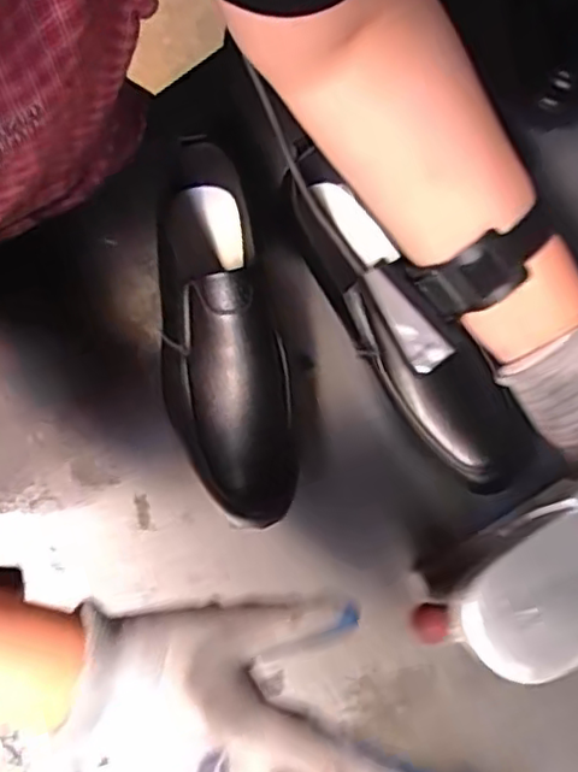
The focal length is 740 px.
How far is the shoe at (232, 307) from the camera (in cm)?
56.3
